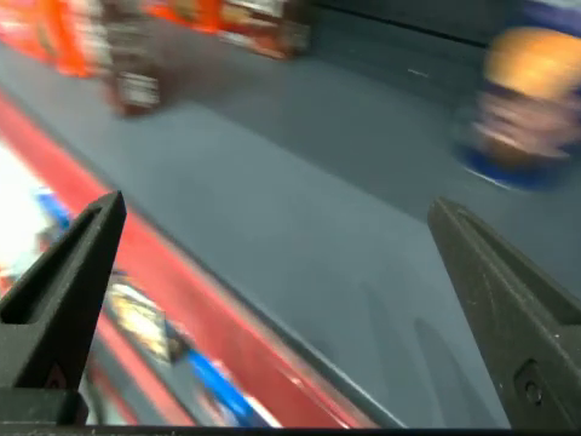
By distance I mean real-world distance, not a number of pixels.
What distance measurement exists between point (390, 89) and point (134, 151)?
0.269m

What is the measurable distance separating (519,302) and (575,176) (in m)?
0.318

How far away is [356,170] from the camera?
1.099 feet

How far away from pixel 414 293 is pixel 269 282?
0.089m

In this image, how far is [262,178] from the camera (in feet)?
1.053

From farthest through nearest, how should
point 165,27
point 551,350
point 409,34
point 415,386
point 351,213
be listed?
point 165,27 → point 409,34 → point 351,213 → point 415,386 → point 551,350

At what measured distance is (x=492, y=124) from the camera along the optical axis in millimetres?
322

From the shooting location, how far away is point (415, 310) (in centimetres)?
24.6

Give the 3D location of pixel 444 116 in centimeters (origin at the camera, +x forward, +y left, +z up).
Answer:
(39.6, -14.5, 9.6)

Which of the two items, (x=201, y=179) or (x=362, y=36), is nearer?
(x=201, y=179)

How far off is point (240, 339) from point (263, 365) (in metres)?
0.020

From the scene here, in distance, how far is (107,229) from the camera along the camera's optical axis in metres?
0.106

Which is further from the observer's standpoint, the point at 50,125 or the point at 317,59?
the point at 317,59

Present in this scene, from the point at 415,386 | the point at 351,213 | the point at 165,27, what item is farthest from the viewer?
the point at 165,27

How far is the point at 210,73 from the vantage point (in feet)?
1.454

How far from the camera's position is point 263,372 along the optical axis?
0.234 meters

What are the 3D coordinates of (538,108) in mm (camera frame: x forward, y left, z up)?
(303, -174, 78)

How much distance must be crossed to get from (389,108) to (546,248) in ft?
0.618

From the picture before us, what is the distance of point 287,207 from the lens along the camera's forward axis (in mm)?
299

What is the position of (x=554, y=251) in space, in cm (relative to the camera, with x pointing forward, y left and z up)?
(28.8, -17.6, -2.2)

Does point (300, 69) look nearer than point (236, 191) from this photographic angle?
No

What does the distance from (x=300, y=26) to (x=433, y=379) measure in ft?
1.310

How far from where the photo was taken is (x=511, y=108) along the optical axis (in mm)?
310
